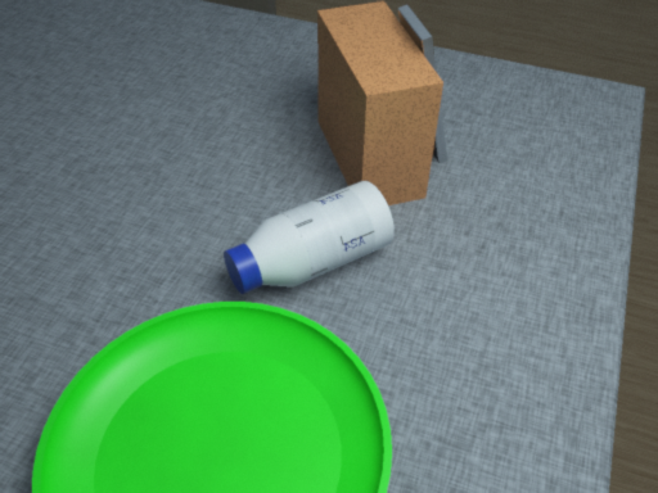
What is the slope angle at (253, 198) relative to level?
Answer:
0°
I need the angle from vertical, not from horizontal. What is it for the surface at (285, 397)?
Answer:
90°
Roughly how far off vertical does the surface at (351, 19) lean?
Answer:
90°
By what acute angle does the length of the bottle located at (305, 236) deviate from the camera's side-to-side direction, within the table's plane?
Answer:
31°
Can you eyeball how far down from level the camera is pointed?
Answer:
47°
